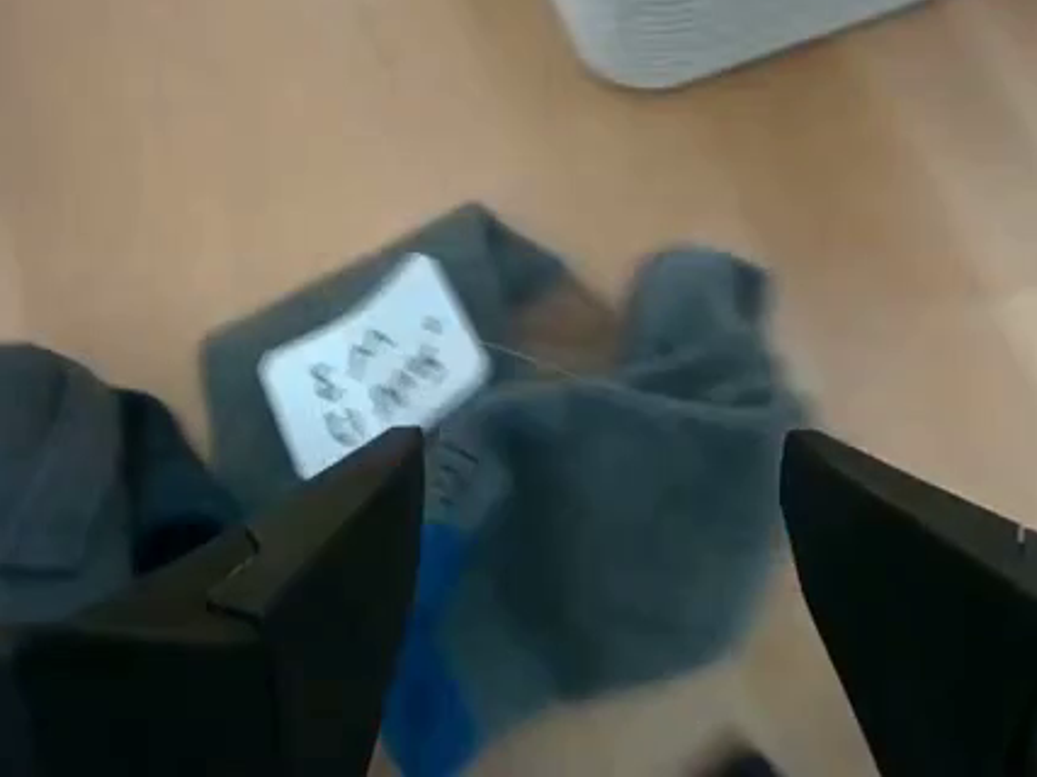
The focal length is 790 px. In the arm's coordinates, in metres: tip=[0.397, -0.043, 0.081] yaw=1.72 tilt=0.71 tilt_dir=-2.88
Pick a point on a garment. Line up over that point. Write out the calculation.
Garment: at (603, 469)
Spot straight below the gripper: (616, 536)
Gap right in the image ≈ -0.003 m
Gap up in the image ≈ 0.015 m
Image right, in the arm's axes = (cos(yaw), sin(yaw)) = (cos(1.72), sin(1.72)) = (-0.149, 0.989)
Image up, in the arm's axes = (-sin(yaw), cos(yaw)) = (-0.989, -0.149)
Move = gap right × image right + gap up × image up = -0.003 × (-0.149, 0.989) + 0.015 × (-0.989, -0.149) = (-0.014, -0.005) m
Target = tip + move = (0.397, -0.043) + (-0.014, -0.005) = (0.383, -0.048) m
Length of the move = √((-0.014)² + (-0.005)²) = 0.015 m
Already lined up (within 0.02 m)? 0.015 < 0.02, so yes
